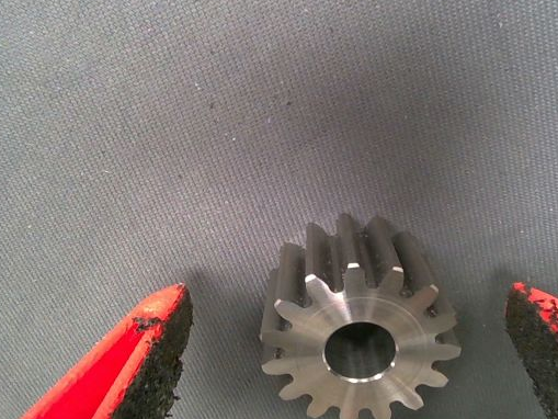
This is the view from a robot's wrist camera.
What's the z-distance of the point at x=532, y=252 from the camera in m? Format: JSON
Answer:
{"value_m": 0.104}
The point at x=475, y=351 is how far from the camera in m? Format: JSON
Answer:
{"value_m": 0.115}
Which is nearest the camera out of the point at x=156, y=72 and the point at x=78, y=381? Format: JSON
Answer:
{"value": "point at x=78, y=381"}
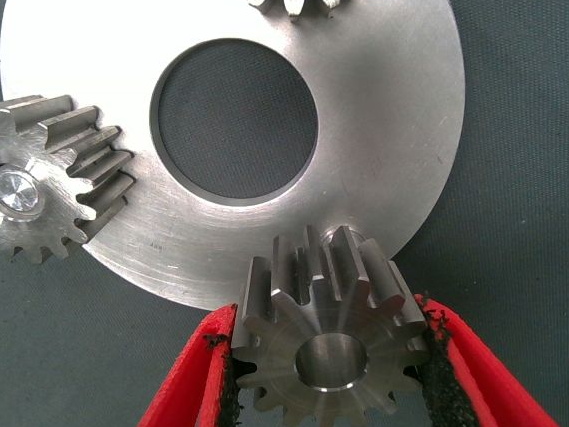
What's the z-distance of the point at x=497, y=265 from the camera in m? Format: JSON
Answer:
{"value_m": 0.143}
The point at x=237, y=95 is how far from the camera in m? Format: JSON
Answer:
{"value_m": 0.120}
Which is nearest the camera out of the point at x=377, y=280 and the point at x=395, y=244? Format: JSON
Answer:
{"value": "point at x=377, y=280"}
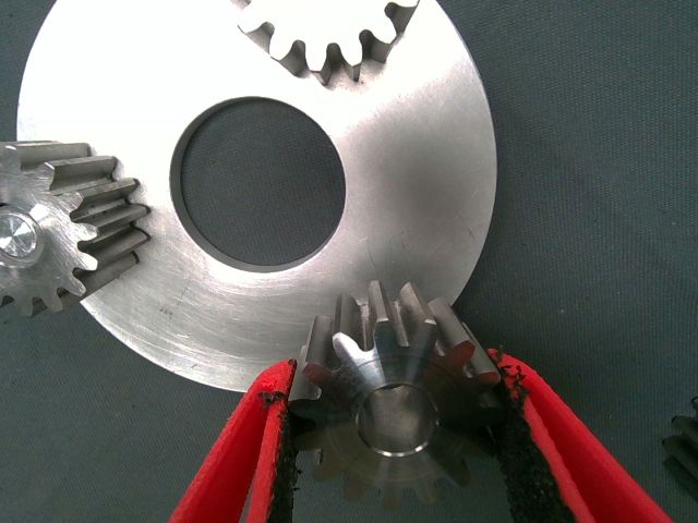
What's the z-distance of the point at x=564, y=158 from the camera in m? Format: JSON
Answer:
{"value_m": 0.129}
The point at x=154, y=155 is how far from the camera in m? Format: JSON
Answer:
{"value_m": 0.120}
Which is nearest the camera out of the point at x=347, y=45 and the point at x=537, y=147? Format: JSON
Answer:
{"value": "point at x=347, y=45"}
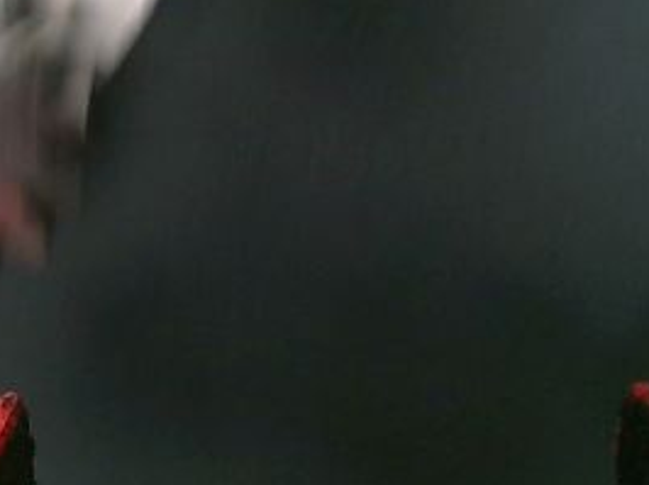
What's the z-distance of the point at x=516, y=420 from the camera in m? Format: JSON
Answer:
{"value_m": 0.170}
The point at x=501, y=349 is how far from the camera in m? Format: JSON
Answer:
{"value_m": 0.164}
